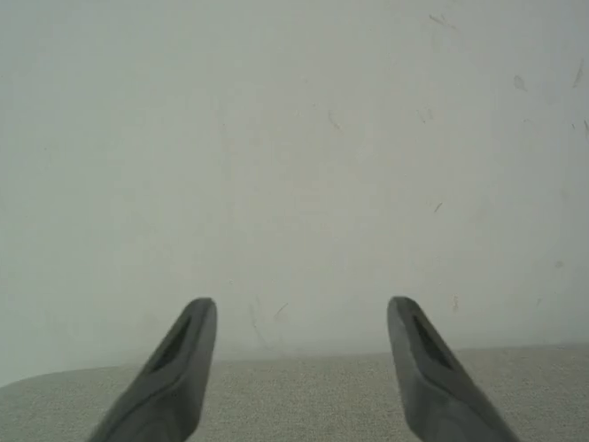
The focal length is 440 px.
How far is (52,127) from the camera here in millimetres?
516

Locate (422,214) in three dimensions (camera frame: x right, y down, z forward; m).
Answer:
(0.154, -0.007, 0.520)

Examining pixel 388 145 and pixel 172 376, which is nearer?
pixel 172 376

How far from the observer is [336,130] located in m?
0.49

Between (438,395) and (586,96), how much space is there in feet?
1.69

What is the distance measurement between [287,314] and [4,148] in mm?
396

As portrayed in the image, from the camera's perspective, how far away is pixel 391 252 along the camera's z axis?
0.54 meters

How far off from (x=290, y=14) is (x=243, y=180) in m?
0.18

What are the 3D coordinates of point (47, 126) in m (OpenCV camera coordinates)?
(-0.283, -0.108, 0.515)

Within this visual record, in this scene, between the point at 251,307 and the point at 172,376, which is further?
the point at 251,307

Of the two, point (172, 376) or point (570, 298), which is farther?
point (570, 298)

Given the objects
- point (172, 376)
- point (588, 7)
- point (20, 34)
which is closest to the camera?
point (172, 376)

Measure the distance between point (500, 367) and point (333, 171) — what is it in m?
0.27

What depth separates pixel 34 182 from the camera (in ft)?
1.77

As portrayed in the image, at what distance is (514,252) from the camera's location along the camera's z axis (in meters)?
0.53

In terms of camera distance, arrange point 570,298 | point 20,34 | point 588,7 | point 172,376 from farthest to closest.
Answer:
point 570,298, point 20,34, point 588,7, point 172,376

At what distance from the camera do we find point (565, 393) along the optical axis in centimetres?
32.6

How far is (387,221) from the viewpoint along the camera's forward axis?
527mm

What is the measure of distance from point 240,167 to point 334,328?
247mm

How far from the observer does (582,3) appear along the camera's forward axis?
1.415ft

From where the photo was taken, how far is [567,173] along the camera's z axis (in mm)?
490

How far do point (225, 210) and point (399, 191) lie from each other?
0.21 m

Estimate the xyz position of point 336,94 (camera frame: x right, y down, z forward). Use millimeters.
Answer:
(45, -138, 481)
